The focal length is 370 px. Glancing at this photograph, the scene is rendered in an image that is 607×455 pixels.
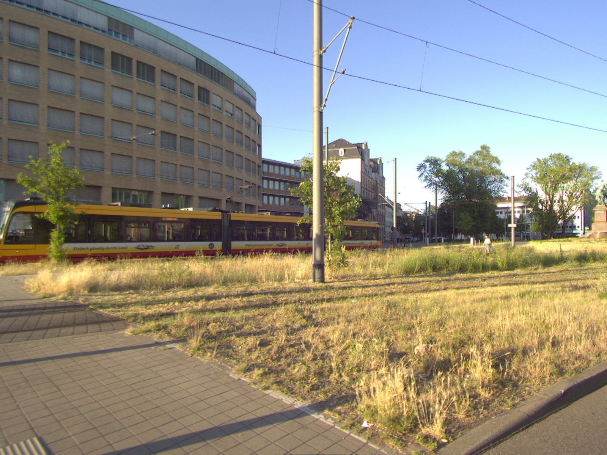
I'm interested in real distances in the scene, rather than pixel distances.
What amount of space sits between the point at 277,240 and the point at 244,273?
1970 cm

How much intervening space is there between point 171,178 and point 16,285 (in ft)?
125

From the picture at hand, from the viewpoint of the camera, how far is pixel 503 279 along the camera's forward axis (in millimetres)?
11173

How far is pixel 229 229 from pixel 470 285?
70.1 ft

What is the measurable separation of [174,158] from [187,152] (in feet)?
7.37

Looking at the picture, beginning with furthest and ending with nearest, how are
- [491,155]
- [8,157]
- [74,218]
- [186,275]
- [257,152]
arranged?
[491,155], [257,152], [8,157], [74,218], [186,275]

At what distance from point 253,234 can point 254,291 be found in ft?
69.1

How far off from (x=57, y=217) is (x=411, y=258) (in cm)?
1605

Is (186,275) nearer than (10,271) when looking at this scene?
Yes

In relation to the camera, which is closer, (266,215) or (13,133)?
(266,215)

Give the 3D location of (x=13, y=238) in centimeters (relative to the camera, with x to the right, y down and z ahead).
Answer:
(-1428, 52, 1909)

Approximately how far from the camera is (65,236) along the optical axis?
20.7 meters

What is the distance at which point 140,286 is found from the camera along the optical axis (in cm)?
980

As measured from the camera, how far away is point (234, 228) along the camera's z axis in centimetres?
3131

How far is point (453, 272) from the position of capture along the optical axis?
13.2 m

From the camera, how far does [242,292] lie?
9.19 m

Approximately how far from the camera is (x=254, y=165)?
6439cm

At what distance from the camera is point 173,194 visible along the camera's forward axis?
47.2 m

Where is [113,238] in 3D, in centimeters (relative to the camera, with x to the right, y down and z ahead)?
(-1102, 62, 2219)

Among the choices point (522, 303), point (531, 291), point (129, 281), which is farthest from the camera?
point (129, 281)

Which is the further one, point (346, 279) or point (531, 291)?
point (346, 279)

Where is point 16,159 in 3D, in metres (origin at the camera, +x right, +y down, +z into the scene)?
(-26.37, -5.98, 35.64)

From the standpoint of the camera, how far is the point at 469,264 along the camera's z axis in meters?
15.5
